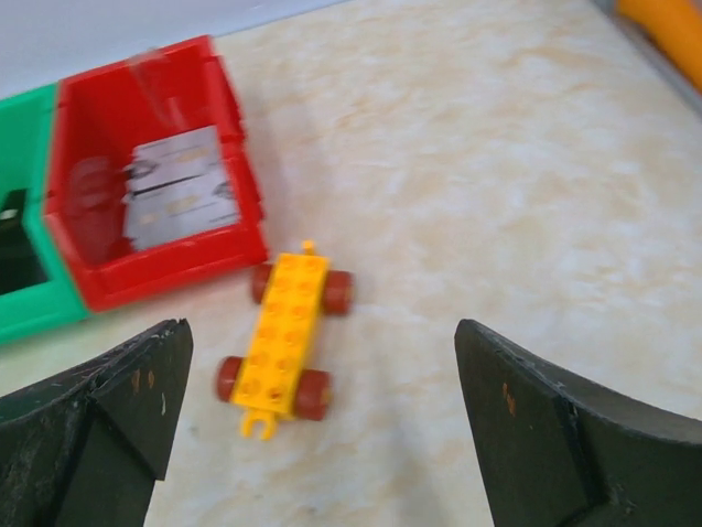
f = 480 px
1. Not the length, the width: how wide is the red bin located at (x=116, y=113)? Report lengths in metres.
0.124
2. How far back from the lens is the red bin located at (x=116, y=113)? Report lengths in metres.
0.378
